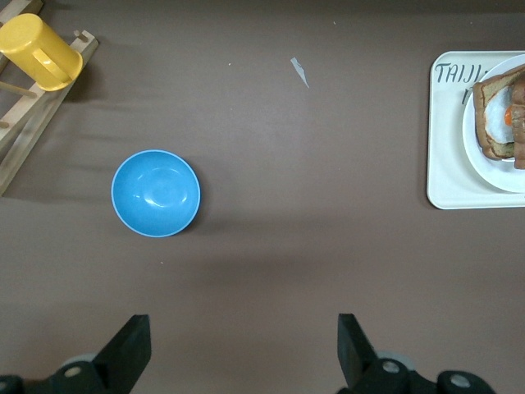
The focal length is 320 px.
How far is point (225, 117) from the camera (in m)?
0.526
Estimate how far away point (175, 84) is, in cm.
51.7
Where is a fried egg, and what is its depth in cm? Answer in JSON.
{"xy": [498, 122], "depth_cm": 50.1}
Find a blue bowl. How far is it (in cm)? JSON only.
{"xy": [156, 189], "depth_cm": 52.2}
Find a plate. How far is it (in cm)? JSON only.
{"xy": [500, 172], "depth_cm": 55.4}
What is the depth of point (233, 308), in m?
0.561
